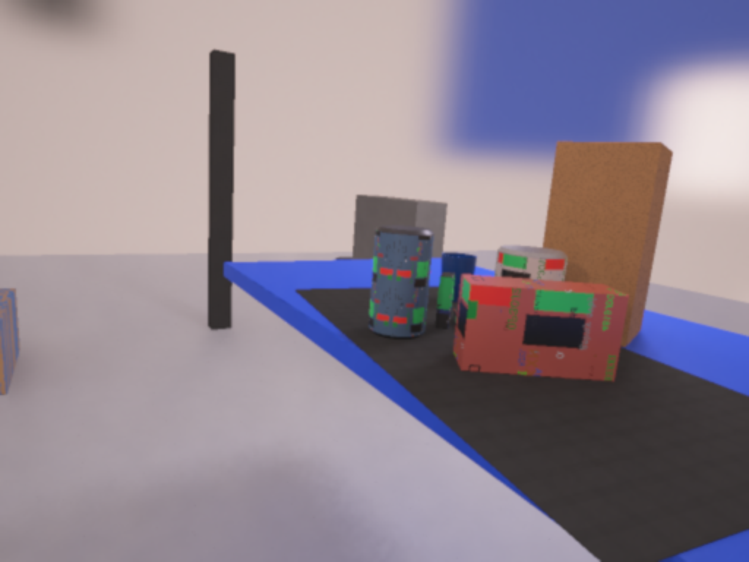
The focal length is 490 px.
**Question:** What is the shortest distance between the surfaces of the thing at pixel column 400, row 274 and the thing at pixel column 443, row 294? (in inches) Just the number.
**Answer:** 0.9

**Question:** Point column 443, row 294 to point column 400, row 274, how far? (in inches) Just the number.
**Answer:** 3.5

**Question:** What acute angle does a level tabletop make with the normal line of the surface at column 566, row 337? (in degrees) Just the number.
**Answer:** 0

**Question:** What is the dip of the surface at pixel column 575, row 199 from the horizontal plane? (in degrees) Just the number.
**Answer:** 90

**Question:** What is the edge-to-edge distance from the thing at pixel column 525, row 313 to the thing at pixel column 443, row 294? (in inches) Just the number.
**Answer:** 3.3

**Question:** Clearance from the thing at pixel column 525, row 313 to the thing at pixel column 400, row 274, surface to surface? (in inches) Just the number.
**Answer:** 2.0

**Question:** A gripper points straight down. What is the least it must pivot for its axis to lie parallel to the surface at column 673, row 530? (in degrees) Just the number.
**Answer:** 90

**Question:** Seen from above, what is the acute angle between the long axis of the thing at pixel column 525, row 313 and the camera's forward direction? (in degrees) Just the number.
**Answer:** 90

